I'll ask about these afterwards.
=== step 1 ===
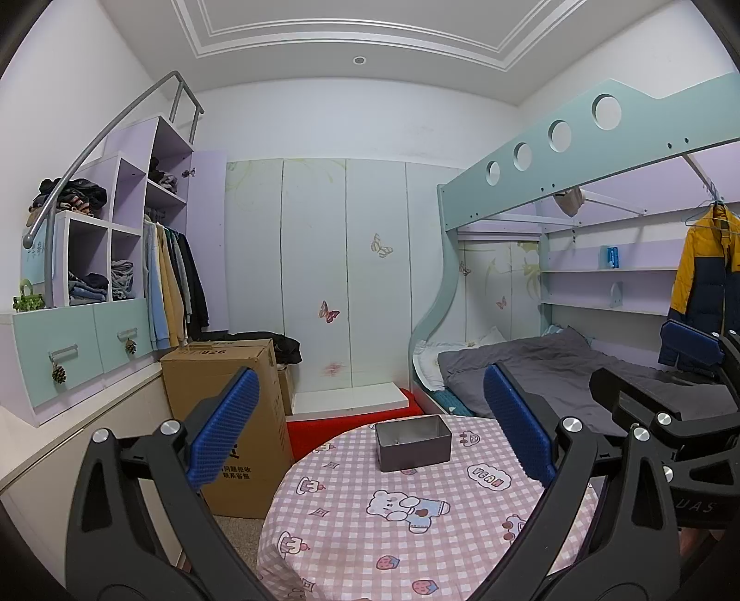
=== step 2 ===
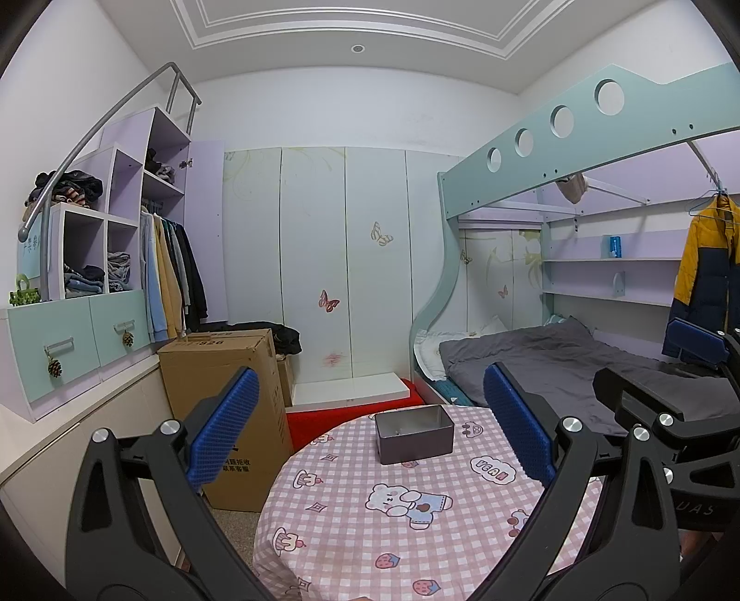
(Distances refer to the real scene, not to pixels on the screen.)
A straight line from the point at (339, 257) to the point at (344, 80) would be 1.29 m long.
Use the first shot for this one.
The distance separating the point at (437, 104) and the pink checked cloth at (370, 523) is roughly 2.40 m.
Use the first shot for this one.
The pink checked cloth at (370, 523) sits 0.33 m from the camera.
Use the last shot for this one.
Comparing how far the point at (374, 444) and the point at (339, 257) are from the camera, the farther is the point at (339, 257).
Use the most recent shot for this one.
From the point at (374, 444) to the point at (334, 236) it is 1.32 m.
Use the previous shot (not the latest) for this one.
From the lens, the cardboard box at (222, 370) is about 0.90 m away.
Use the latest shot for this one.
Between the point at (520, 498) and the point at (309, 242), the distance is 1.58 m.
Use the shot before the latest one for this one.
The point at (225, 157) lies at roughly 1.49 m from the camera.
